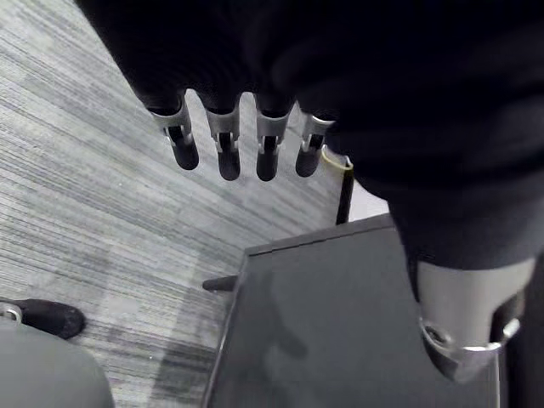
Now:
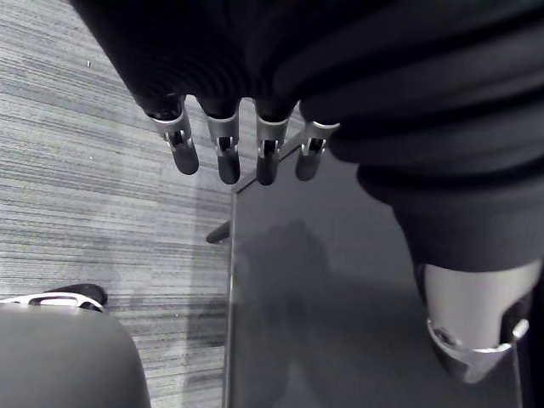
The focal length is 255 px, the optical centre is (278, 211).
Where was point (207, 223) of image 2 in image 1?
[207, 270]
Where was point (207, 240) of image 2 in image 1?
[203, 286]
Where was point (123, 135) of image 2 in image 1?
[157, 172]
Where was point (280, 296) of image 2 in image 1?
[275, 373]
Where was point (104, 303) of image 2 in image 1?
[82, 327]
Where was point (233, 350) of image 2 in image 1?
out of view
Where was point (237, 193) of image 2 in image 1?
[249, 256]
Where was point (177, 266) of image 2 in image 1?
[166, 305]
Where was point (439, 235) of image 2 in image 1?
on the gripper
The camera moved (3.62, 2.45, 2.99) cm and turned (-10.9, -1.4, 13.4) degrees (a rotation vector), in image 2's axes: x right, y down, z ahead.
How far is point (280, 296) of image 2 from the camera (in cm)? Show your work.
Match in image 1: (275, 373)
Lens distortion: small
Corrected for the turn = (275, 373) rotated by (10.9, 1.4, -13.4) degrees = (310, 308)
Disparity in x = 310 - 280 = 30 px
Pixels from centre = 310 - 278 = 32 px
Depth = (focal length * move right - pixels from centre * move ahead) / disparity = (255 * 3.62 - 32 * 2.99) / 30 = (923.1 - 95.68) / 30 = 827.42 / 30 = 27.6 cm
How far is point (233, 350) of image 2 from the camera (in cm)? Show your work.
Match in image 1: out of view, so can't triangulate
Estimated depth ~ 36.7 cm
